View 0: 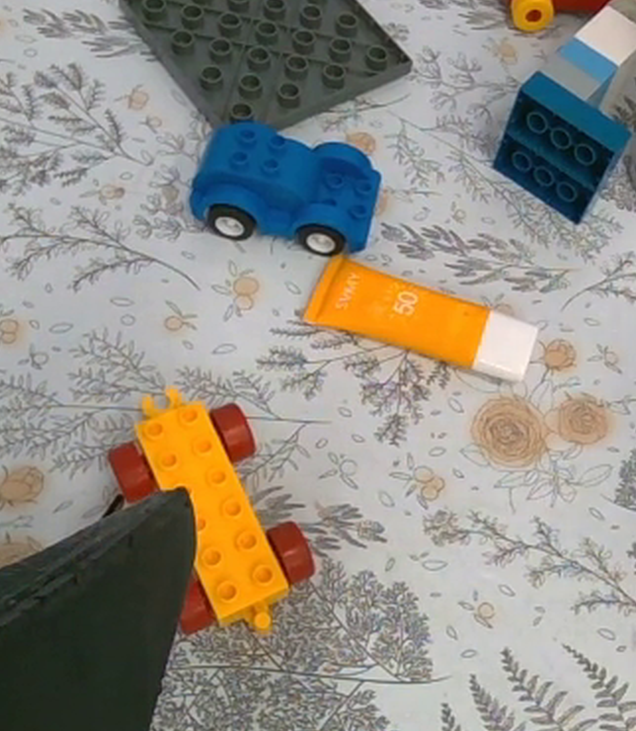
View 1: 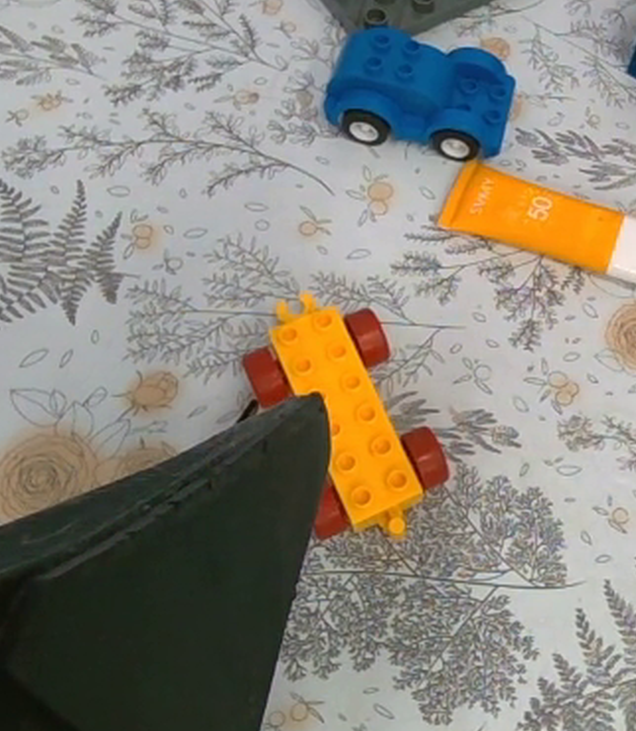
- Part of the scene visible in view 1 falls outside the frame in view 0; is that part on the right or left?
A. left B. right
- A
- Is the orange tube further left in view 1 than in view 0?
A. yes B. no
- B
